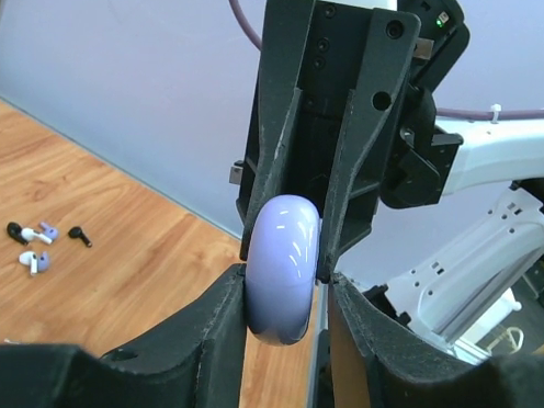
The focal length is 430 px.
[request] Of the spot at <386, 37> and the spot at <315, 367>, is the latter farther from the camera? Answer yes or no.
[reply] Yes
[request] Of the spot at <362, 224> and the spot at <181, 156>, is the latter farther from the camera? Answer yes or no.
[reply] Yes
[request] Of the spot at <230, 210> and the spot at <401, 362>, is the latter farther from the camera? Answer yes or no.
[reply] No
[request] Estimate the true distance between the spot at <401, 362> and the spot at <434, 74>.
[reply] About 10.5 inches
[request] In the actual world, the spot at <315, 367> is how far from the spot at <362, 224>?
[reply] About 16.5 inches
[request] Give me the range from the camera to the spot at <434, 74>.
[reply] About 11.5 inches
